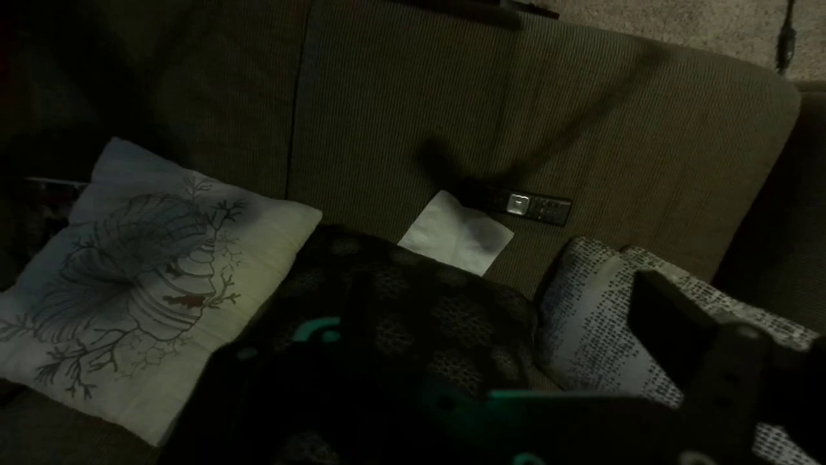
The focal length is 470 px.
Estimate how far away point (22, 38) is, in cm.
80.5
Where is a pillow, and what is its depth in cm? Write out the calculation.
Location: (144, 286)
Opposite edges: (61, 402), (217, 180)
Size in the image = sqrt((217 - 61)^2 + (402 - 180)^2) = 271 px
True size ≈ 40.0 cm
Distance from the camera = focal length * true size / size in the image = 470 * 40.0 / 271 = 69.4 cm
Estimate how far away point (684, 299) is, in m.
0.136
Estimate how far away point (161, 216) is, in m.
0.773
